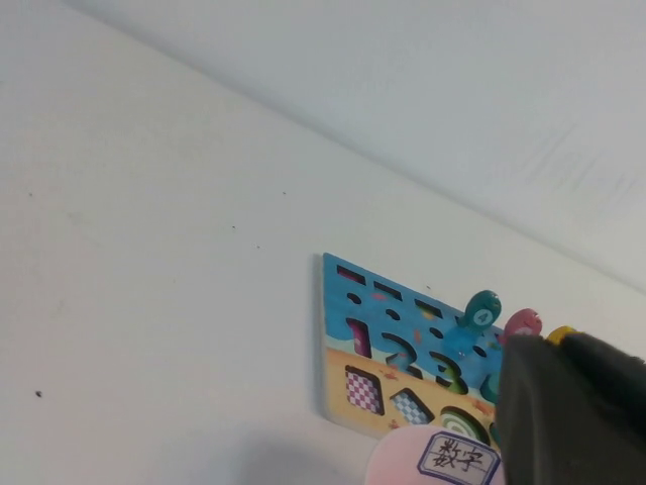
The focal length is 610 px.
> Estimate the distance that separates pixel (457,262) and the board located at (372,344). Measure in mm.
Approx. 245 mm
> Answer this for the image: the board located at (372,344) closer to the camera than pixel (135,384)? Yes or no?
No
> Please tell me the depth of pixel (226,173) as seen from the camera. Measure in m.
Approx. 0.536 m
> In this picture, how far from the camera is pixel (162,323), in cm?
Approx. 33.4 cm
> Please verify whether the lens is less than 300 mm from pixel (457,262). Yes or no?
No
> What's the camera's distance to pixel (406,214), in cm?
Approx. 67.1 cm
